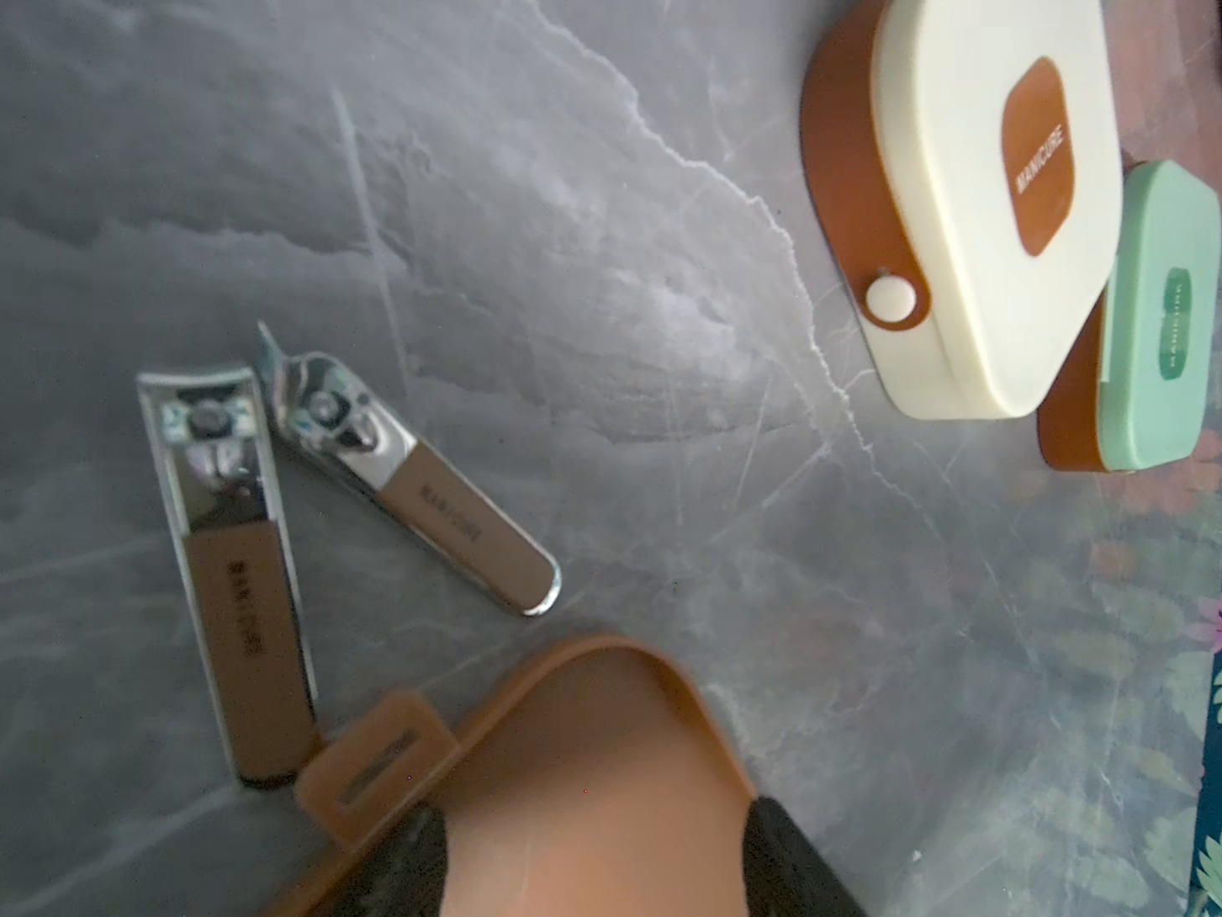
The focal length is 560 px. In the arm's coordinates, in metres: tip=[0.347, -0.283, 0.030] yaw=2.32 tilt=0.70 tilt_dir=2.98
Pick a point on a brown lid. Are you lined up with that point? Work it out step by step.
Brown lid: at (590, 788)
Going straight down, the gripper lands at: (563, 788)
Gap right in the picture ≈ 0.006 m
Gap up in the picture ≈ -0.002 m
Picture right, in the arm's axes = (cos(yaw), sin(yaw)) = (cos(2.32), sin(2.32)) = (-0.681, 0.732)
Picture up, in the arm's axes = (-sin(yaw), cos(yaw)) = (-0.732, -0.681)
Move = gap right · picture right + gap up · picture up = 0.006 · (-0.681, 0.732) + (-0.002) · (-0.732, -0.681) = (-0.003, 0.006) m
Target = tip + move = (0.347, -0.283) + (-0.003, 0.006) = (0.344, -0.277) m
Length of the move = √((-0.003)² + 0.006²) = 0.007 m
Lined up (within 0.02 m)? 0.007 < 0.02, so yes
